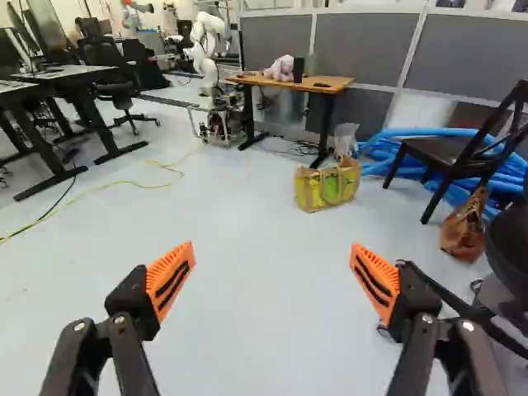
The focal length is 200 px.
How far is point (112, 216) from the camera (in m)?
1.462
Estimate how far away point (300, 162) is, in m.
2.063
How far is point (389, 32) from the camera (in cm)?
152.5
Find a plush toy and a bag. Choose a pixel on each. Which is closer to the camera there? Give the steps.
Plush toy: at (281, 70), depth ≈ 161.4 cm
Bag: at (322, 189), depth ≈ 144.7 cm
Compare the depths: 144.7 < 161.4
Closer: bag
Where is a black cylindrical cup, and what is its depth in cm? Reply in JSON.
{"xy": [298, 61], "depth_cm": 149.5}
